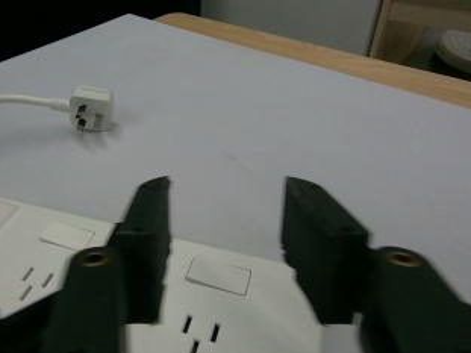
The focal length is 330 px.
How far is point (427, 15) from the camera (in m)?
1.087
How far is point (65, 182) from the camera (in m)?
0.253
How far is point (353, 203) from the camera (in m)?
0.212
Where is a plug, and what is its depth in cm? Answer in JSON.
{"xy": [93, 100], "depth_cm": 27.6}
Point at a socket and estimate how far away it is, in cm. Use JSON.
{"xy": [237, 315], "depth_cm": 14.2}
